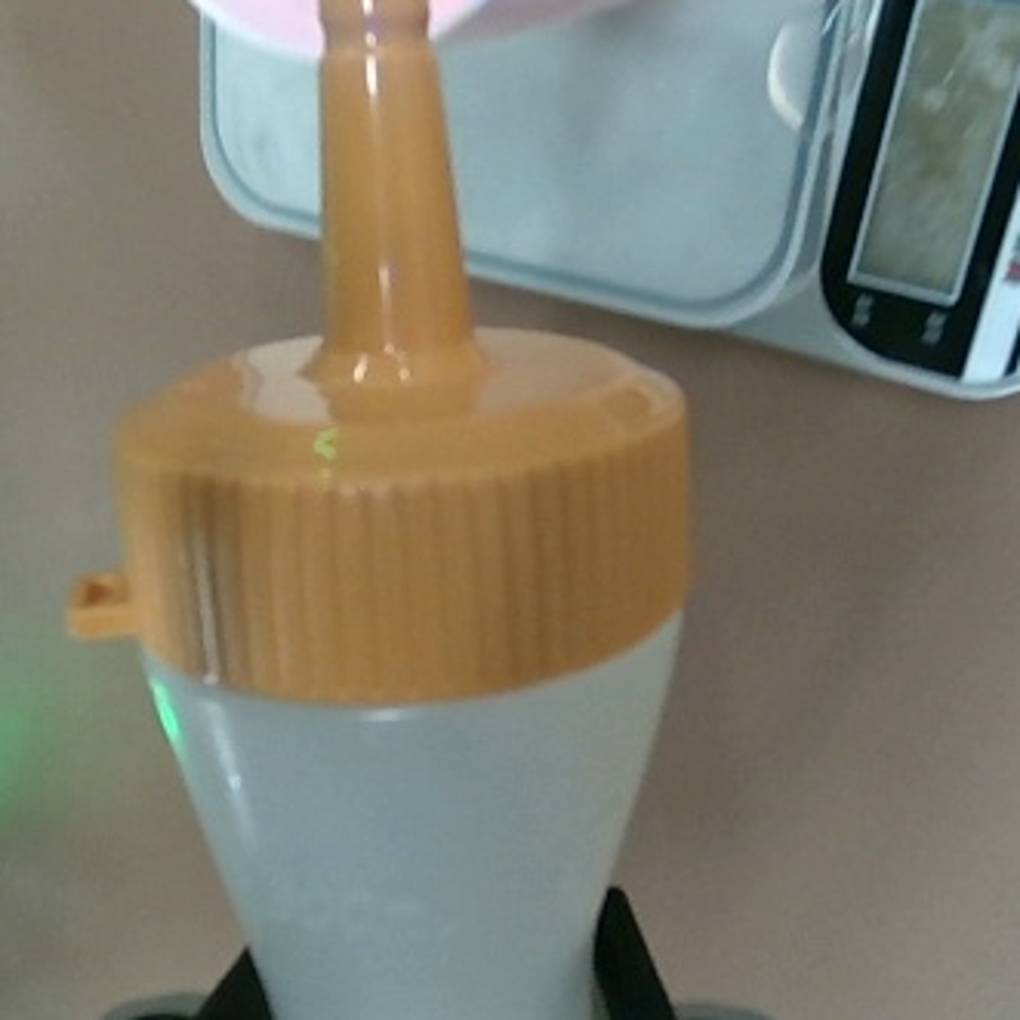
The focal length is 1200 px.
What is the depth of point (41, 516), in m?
0.411
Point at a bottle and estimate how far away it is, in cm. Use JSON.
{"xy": [402, 587], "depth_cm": 8.8}
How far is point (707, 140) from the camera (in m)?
0.226
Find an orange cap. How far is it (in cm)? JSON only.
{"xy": [395, 510], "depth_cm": 8.6}
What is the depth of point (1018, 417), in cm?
25.2
